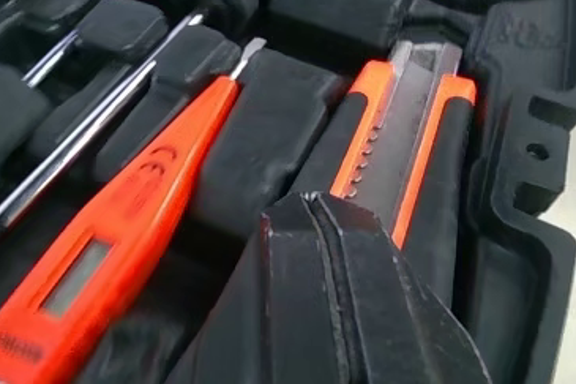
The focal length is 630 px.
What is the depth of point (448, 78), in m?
0.154
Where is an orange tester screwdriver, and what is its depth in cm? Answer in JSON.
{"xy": [48, 323], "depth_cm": 10.5}
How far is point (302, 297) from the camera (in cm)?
6.6
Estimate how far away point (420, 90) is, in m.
0.152
